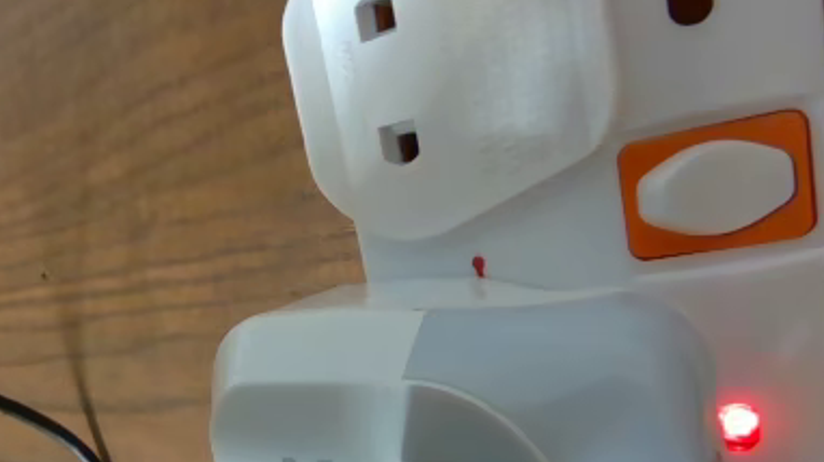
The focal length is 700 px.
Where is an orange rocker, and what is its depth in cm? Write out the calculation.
Pixel: (721, 173)
Endpoints: (710, 127), (726, 249)
Size in pixels = √((726 − 710)² + (249 − 127)²) = 123 px
Physical size ≈ 1.5 cm
Depth = focal length × physical size / size in pixels = 700 × 1.5 / 123 = 8.5 cm
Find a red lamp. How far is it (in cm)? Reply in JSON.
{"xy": [743, 424], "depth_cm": 9.2}
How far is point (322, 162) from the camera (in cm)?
11.2
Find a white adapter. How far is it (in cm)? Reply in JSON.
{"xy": [464, 458], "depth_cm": 7.5}
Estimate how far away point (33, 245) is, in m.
0.21
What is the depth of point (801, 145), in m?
0.08
